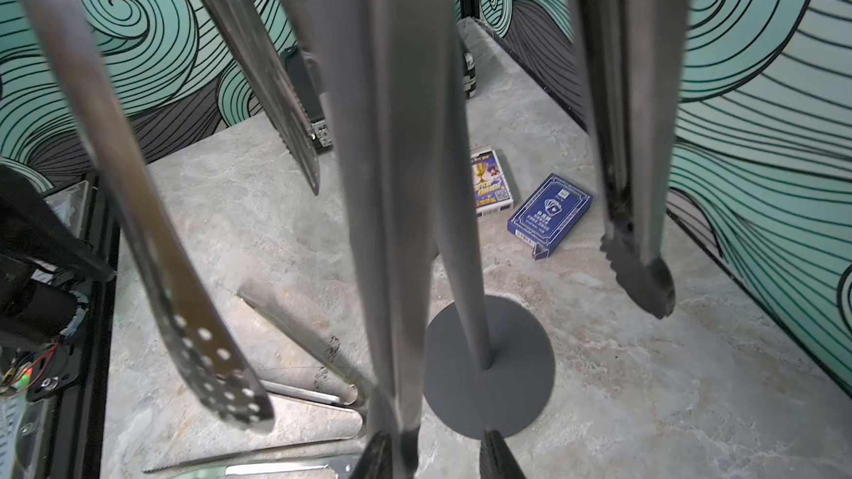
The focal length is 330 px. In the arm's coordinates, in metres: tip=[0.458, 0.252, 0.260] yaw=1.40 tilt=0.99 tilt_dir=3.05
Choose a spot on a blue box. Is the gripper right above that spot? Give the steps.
Blue box: at (558, 203)
Where the gripper would land: (461, 459)
Error right in the image ≈ 0.132 m
Error up in the image ≈ 0.263 m
Image right, in the arm's axes = (cos(yaw), sin(yaw)) = (cos(1.40), sin(1.40)) = (0.170, 0.985)
Image up, in the arm's axes = (-sin(yaw), cos(yaw)) = (-0.985, 0.170)
Move = error right × image right + error up × image up = 0.132 × (0.170, 0.985) + 0.263 × (-0.985, 0.170) = (-0.237, 0.175) m
New position = tip + move = (0.458, 0.252) + (-0.237, 0.175) = (0.221, 0.427) m
Length of the move = √((-0.237)² + 0.175²) = 0.295 m
Lined up (within 0.02 m)? 0.295 ≥ 0.02, so no
